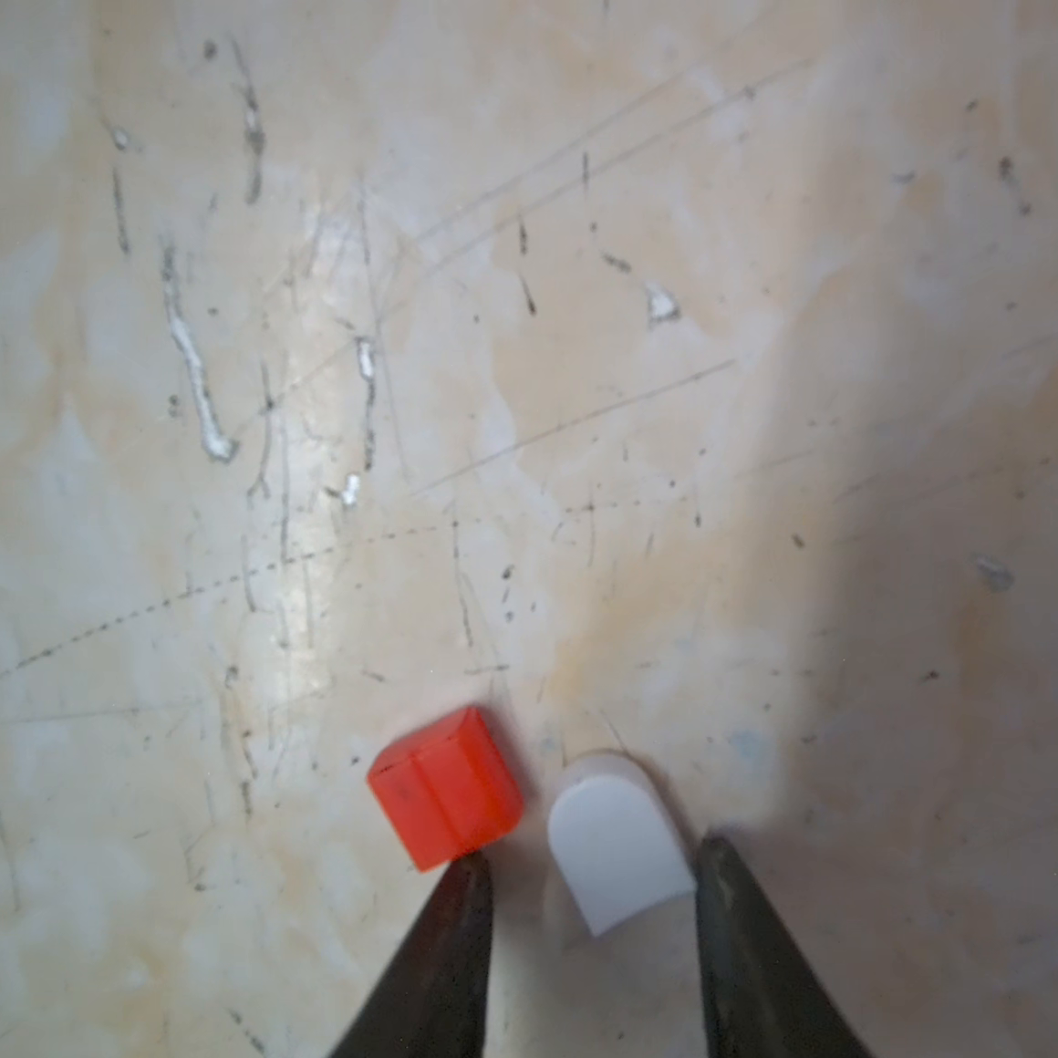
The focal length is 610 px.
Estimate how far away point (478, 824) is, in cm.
8.8
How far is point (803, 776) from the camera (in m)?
0.094
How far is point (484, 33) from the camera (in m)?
0.076
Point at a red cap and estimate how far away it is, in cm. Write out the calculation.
Position in the image: (445, 792)
Opposite edges: (388, 817), (503, 762)
Size in the image = √((503 - 388)² + (817 - 762)²) = 127 px
Physical size ≈ 1.8 cm
Distance = focal length × physical size / size in the image = 610 × 1.8 / 127 = 8.6 cm
